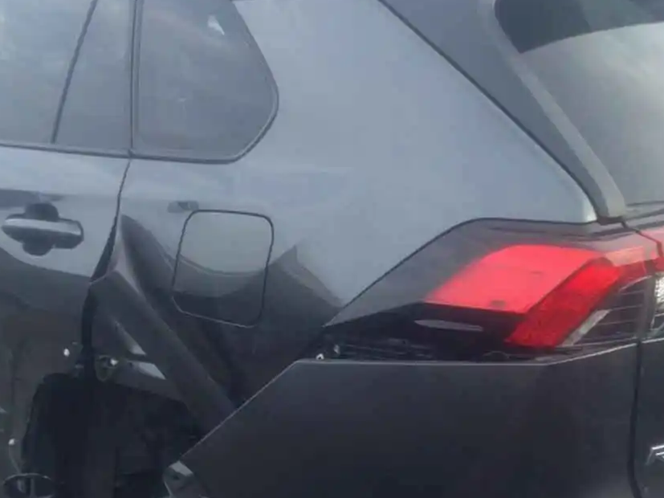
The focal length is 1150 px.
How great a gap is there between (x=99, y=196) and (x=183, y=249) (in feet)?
1.07

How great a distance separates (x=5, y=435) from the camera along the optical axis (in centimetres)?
286

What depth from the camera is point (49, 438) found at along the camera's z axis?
9.03 feet

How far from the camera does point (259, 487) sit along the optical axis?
2033 mm

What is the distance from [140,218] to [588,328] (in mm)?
1015

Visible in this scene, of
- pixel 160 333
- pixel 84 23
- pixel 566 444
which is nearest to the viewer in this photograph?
pixel 566 444

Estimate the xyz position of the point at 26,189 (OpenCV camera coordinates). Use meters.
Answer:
(-0.71, -0.14, 2.70)

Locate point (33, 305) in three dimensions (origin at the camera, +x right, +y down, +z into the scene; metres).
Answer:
(-0.69, 0.13, 2.64)

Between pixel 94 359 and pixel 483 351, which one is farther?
pixel 94 359

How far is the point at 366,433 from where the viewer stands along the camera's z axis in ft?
6.22

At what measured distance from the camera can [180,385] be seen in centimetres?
228

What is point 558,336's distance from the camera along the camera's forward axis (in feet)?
5.86

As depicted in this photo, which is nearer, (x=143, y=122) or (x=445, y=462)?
(x=445, y=462)

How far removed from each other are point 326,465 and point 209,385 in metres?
0.37

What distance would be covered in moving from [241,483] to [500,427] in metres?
0.52

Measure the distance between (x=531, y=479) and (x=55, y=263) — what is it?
1252mm

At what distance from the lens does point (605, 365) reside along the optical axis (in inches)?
70.9

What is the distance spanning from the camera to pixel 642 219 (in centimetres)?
188

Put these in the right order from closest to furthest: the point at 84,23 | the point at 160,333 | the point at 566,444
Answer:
1. the point at 566,444
2. the point at 160,333
3. the point at 84,23

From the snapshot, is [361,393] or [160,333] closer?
[361,393]

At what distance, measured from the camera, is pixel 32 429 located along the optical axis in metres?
2.74

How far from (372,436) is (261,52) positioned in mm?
835

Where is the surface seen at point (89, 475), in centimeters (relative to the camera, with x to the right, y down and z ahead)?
(-60, 56, 281)
